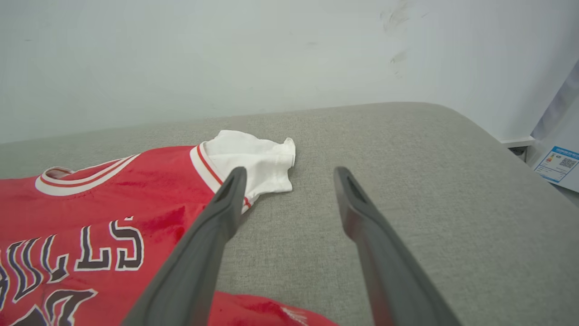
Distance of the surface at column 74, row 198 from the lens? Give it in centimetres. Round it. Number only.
23

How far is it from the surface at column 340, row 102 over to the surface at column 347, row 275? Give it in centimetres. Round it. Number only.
50

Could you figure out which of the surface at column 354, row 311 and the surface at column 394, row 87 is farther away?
surface at column 394, row 87

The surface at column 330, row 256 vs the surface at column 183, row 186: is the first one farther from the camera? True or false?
False.

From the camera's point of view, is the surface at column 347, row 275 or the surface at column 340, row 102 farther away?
surface at column 340, row 102

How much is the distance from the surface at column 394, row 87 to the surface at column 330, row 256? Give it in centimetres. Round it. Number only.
54

